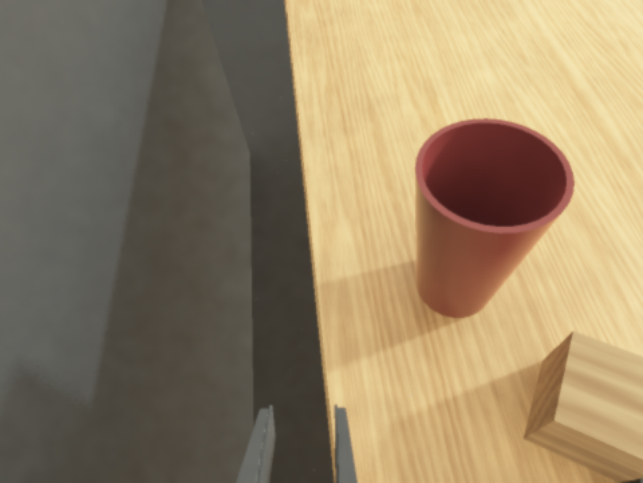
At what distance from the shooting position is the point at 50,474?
0.943 feet

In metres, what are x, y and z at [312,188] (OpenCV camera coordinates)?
(-0.006, -0.040, 0.326)

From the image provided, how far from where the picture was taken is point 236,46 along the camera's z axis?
1.624 m

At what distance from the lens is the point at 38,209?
0.311m

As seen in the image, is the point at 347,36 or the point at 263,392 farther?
the point at 263,392

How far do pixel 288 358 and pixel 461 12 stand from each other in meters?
0.735

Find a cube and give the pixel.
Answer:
(606, 409)

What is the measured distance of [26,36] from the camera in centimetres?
32.4

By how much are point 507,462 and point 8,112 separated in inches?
14.54

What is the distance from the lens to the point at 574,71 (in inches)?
14.68

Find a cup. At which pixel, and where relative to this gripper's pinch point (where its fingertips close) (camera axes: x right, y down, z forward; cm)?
[485, 192], offset (9.5, -8.4, 9.4)

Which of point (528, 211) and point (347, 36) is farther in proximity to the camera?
point (347, 36)

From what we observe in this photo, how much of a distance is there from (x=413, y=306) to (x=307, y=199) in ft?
0.368

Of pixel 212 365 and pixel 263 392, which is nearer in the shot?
pixel 212 365

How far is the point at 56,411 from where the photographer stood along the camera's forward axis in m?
0.302

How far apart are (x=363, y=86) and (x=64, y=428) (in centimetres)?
35.5

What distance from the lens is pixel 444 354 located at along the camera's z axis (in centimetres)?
24.8

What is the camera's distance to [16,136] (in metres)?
0.300

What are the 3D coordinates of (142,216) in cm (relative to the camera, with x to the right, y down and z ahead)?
(-19.7, -2.7, 48.5)
